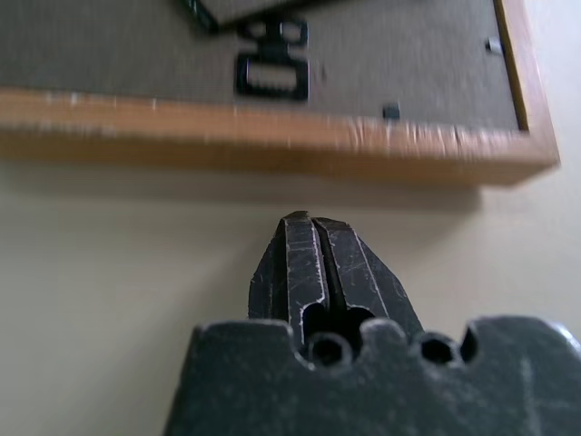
From this vantage point, how far off is the spot at pixel (x=128, y=45)?
approx. 9.7 centimeters

Please tell me the depth of the spot at pixel (x=36, y=135) as seen from the camera.
approx. 8.9 centimeters

Tell me the distance from the viewpoint to the spot at pixel (x=263, y=167).
approx. 10.8 centimeters

Need to know the nearer one: the spot at pixel (x=221, y=133) or the spot at pixel (x=560, y=217).
the spot at pixel (x=221, y=133)

